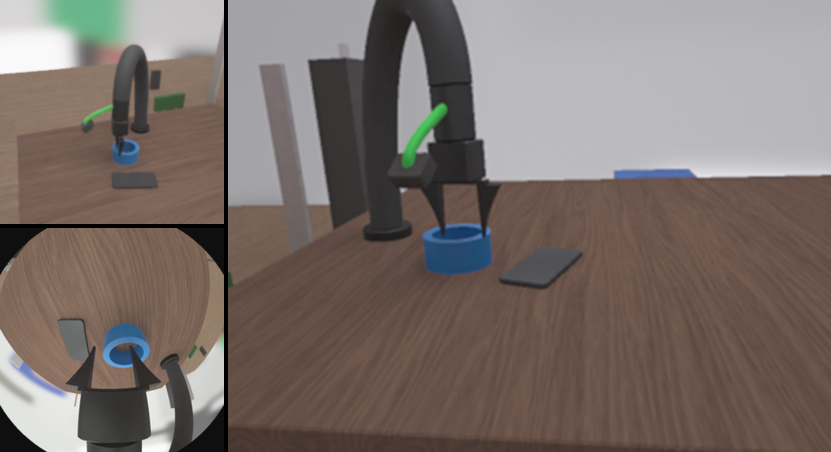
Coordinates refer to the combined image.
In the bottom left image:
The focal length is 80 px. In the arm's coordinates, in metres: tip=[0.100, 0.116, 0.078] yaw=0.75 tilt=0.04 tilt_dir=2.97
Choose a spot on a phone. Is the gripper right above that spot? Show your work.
Phone: at (74, 337)
Where the gripper would land: (112, 343)
Offset right in the image ≈ -0.098 m
Offset up in the image ≈ -0.015 m (measured in the arm's xy plane; from this camera angle, the point appears above the landing spot)
Image right, in the arm's axes = (cos(yaw), sin(yaw)) = (cos(0.75), sin(0.75)) = (0.732, 0.682)
Image up, in the arm's axes = (-sin(yaw), cos(yaw)) = (-0.682, 0.732)
Move = offset right × image right + offset up × image up = -0.098 × (0.732, 0.682) + (-0.015) × (-0.682, 0.732) = (-0.062, -0.078) m
New position = tip + move = (0.100, 0.116) + (-0.062, -0.078) = (0.038, 0.038) m
Distance to move = √((-0.062)² + (-0.078)²) = 0.100 m
Lined up (within 0.02 m)? 0.100 ≥ 0.02, so no
